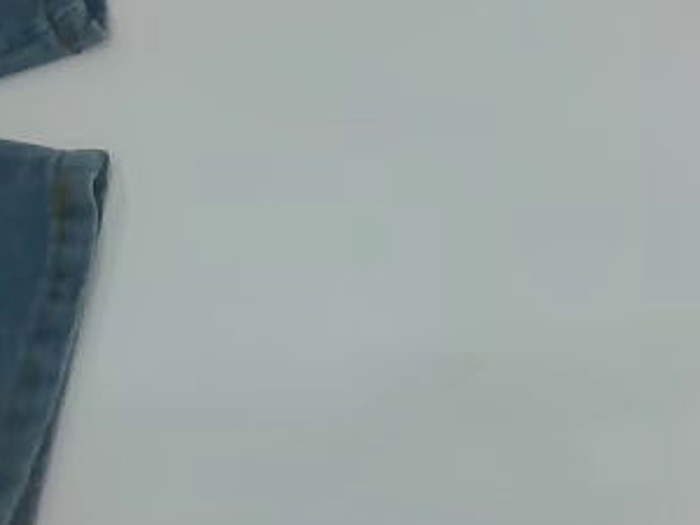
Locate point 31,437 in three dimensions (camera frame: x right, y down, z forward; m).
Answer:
(-0.105, 0.058, 0.464)

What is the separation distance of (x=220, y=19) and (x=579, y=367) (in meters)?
0.21

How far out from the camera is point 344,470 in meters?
0.46

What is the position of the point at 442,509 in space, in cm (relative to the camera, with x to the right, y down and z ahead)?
(2.9, 7.9, 44.7)

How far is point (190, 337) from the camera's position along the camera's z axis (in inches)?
19.22

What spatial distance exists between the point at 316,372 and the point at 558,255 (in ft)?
0.32

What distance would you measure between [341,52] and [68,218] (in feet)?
0.42

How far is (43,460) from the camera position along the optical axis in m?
0.46

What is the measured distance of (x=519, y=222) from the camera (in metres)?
0.51

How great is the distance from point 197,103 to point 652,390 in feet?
0.68

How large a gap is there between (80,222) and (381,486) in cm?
15.3

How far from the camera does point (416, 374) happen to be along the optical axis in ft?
1.57

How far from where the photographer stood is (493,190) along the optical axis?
0.52 m

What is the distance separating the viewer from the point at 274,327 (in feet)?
1.60

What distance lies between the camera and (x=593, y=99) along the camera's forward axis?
54.7 centimetres

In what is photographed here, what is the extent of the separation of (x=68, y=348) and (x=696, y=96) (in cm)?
25.3

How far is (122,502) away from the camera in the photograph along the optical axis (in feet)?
1.48

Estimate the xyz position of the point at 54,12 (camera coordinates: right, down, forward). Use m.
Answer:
(-0.121, -0.102, 0.588)
